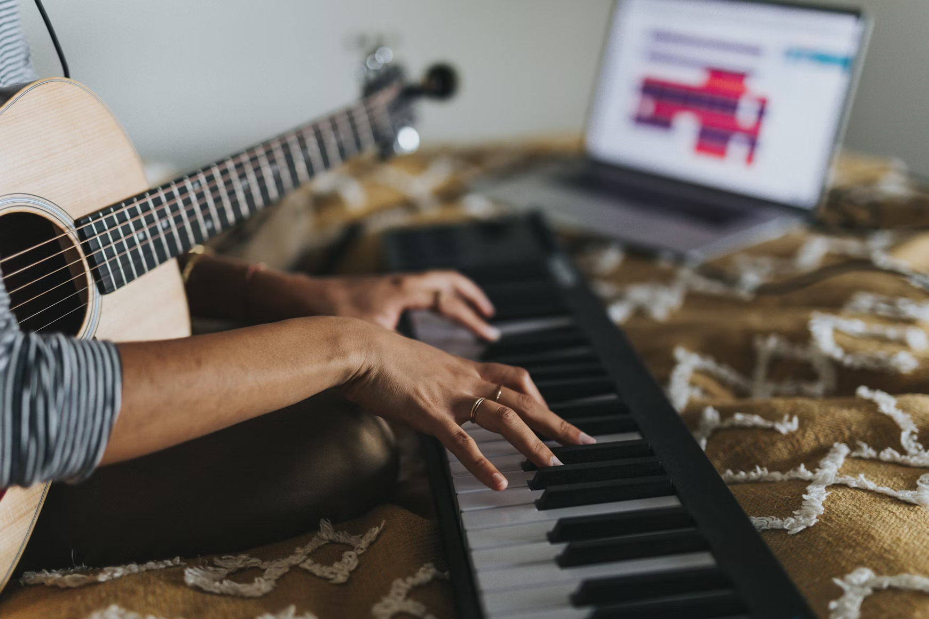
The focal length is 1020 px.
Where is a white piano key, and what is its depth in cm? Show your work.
Location: (583, 571)
Edge pixels: (478, 580), (711, 560)
Apparent span = √((711 - 478)² + (580 - 560)²) = 234 px
Real span ≈ 13.3 cm
Distance = focal length × real span / apparent span = 1020 × 13.3 / 234 = 58.0 cm
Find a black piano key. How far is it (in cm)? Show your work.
Location: (647, 587)
Edge pixels: (571, 596), (725, 577)
Apparent span = √((725 - 571)² + (596 - 577)²) = 155 px
Real span ≈ 8.6 cm
Distance = focal length × real span / apparent span = 1020 × 8.6 / 155 = 56.6 cm
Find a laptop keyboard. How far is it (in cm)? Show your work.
Location: (650, 198)
Edge pixels: (558, 175), (740, 218)
Apparent span = √((740 - 558)² + (218 - 175)²) = 187 px
Real span ≈ 21.2 cm
Distance = focal length × real span / apparent span = 1020 × 21.2 / 187 = 115.6 cm
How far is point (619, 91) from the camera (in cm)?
119.7
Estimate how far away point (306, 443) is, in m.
0.68
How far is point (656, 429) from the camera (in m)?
0.68
